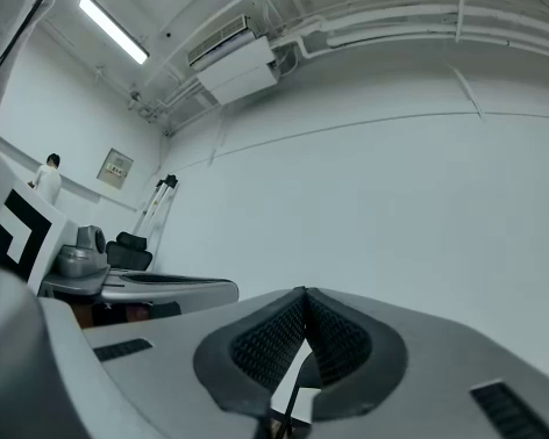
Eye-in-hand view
Quick one: the spot at x=342, y=101 or the spot at x=230, y=88, which is farther out from the camera?

spot at x=230, y=88

From where this photo was taken, how far away is the spot at x=436, y=108? Answer in cm. Just the number.

72

Depth of the spot at x=373, y=137 from the viewer? Answer in cm. Just the number.

93

How much distance separates the camera from the spot at x=308, y=85? Answer in cm. Just the number.

138

For this photo, is the spot at x=265, y=92 or the spot at x=462, y=224 closer to the camera?

spot at x=462, y=224

